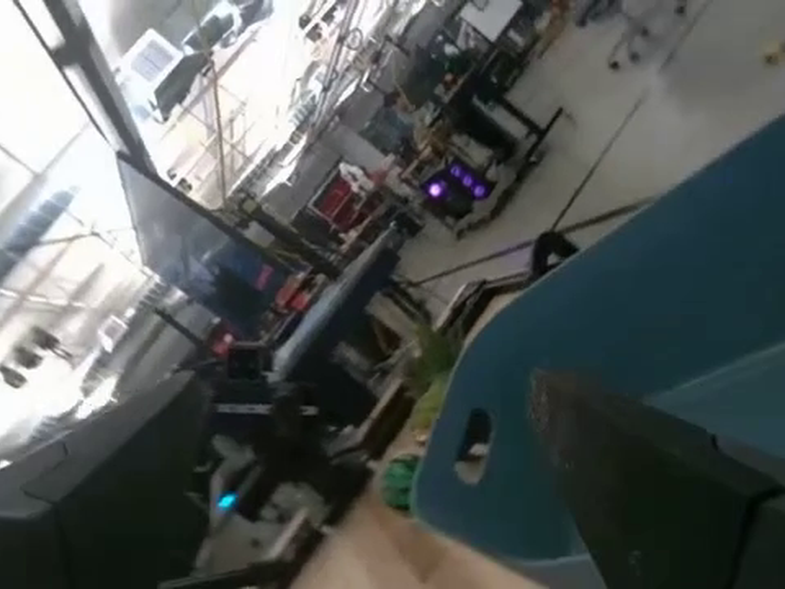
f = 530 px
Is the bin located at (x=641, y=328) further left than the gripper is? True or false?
False.
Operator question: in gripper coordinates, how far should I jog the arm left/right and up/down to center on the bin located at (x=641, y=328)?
Right: 20.5 centimetres, down: 8.5 centimetres.
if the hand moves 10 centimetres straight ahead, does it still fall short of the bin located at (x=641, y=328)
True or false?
True.
